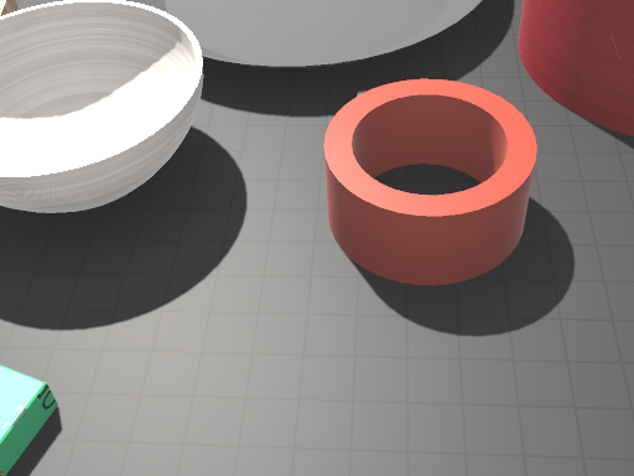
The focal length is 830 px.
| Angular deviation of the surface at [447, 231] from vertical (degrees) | 0 |
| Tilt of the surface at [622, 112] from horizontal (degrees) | 89 |
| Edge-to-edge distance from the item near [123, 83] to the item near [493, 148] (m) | 0.070 |
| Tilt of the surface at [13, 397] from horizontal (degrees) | 0 |
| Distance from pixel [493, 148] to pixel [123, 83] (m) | 0.226 |
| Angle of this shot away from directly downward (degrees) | 44 |
